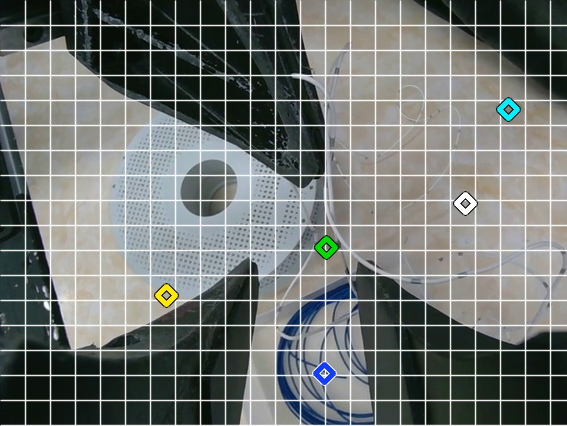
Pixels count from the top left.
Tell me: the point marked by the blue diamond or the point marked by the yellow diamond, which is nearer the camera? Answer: the point marked by the blue diamond
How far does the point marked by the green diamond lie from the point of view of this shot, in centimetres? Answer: roughly 38.2 cm
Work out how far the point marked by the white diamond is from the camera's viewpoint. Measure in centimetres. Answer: roughly 35.9 cm
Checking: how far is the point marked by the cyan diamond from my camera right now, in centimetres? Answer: roughly 37.2 cm
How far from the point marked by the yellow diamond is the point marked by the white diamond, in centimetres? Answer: roughly 31.8 cm
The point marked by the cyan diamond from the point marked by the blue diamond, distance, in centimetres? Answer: roughly 31.9 cm
